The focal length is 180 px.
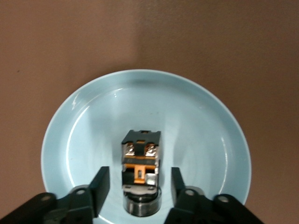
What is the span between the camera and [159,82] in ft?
0.489

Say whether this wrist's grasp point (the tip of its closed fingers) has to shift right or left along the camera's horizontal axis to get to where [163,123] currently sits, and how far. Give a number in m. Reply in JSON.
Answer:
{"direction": "right", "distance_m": 0.021}

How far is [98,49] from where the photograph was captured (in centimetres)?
15.9

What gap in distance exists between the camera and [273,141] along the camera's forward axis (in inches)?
6.49

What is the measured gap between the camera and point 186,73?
158 millimetres

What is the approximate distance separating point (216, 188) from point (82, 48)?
0.588ft

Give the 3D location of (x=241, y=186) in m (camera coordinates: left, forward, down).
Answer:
(-0.081, 0.159, 0.064)

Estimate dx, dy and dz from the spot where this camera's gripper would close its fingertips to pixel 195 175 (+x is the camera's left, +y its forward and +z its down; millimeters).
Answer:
(-53, 8, -3)

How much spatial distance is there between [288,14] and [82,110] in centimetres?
18.7

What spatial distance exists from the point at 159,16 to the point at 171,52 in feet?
0.104

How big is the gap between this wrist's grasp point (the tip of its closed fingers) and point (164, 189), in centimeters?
2.9

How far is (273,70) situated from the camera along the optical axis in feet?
0.500

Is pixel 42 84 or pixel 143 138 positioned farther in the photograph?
pixel 42 84

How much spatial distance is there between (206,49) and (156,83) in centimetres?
5.2

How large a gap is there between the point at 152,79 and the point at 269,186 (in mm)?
154

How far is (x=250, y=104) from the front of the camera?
0.523 feet

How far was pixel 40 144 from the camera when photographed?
18.2cm

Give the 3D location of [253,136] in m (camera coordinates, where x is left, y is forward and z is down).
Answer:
(-0.094, 0.165, 0.021)

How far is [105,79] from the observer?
14.8 centimetres

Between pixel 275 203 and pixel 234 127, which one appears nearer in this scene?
pixel 234 127

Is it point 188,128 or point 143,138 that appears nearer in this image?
point 143,138

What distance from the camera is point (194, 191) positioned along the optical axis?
0.116m

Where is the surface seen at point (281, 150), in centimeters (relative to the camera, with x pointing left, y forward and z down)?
(-12.1, 16.6, 3.4)

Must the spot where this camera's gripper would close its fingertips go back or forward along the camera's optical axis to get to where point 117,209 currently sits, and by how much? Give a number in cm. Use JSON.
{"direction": "forward", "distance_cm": 2.0}

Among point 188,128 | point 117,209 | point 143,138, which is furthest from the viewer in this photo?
point 117,209

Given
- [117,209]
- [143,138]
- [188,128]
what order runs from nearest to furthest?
[143,138] < [188,128] < [117,209]

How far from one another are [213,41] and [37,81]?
0.163m
